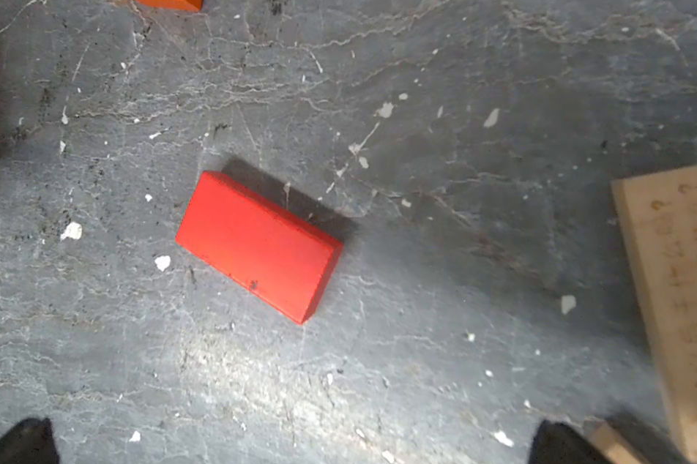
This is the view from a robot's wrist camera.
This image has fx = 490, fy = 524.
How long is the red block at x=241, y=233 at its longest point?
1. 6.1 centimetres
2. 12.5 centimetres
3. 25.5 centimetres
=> 1.
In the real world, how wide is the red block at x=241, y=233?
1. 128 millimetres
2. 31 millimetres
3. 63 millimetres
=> 2.
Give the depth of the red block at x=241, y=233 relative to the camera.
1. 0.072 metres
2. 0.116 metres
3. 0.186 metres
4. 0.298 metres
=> 3.
